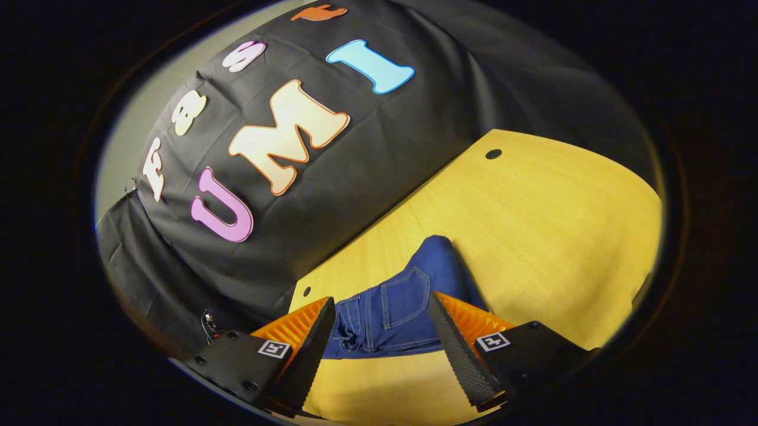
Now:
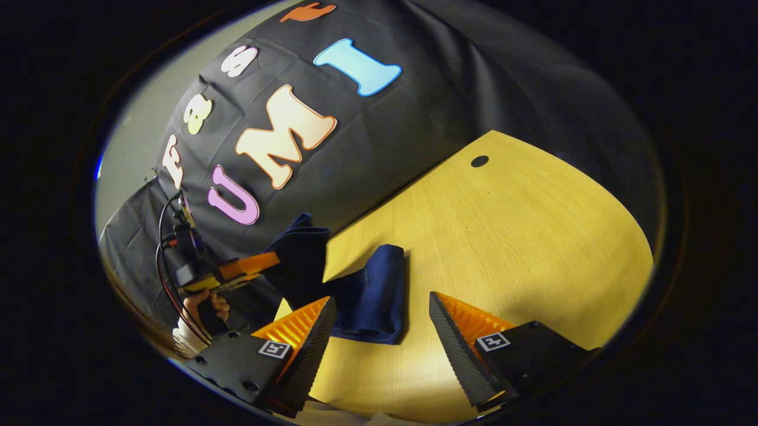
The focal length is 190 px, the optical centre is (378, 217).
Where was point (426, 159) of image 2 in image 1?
[438, 157]
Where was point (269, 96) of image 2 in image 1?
[274, 91]
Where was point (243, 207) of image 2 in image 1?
[233, 220]
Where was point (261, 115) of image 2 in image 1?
[262, 112]
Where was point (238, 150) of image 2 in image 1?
[231, 151]
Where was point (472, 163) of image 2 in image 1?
[487, 156]
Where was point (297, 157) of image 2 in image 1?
[303, 157]
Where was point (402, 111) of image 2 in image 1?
[415, 110]
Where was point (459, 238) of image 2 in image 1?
[507, 217]
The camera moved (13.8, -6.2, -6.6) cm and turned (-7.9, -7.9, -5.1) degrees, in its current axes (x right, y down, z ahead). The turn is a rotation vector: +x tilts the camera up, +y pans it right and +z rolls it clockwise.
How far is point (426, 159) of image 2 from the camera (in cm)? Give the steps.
In image 1: (438, 157)
Lens distortion: too large to triangulate
Estimated depth: about 56.2 cm
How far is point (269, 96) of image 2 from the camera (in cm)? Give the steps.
In image 1: (274, 91)
Lens distortion: too large to triangulate
Estimated depth: about 43.5 cm
